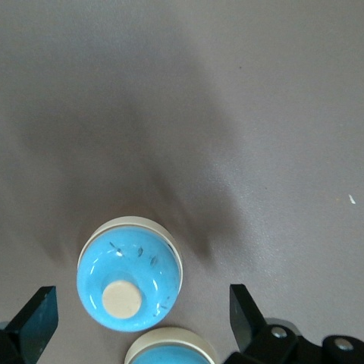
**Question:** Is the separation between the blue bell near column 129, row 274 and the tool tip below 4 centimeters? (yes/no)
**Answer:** Yes

